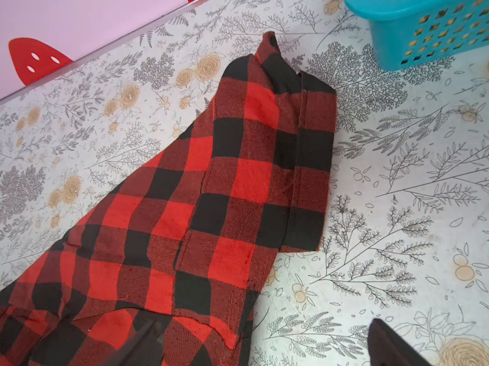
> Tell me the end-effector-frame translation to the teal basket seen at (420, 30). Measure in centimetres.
right: 12.3, then up: 11.8, then forward: 15.4
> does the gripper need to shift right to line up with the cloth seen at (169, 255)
No
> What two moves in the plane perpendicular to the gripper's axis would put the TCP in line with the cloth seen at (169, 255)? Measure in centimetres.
left: 10.2, then down: 7.4
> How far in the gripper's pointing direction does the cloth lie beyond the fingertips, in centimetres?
14.1
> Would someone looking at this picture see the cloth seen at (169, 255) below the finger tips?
No
